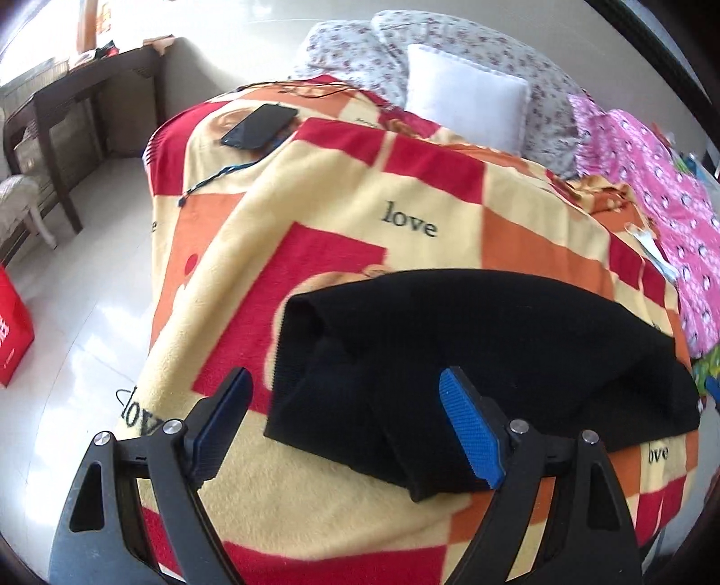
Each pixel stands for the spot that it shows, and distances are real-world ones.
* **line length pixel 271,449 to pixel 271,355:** 0.06 m.
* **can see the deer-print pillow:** No.
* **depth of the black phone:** 0.37 m.
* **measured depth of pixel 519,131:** 0.60 m.
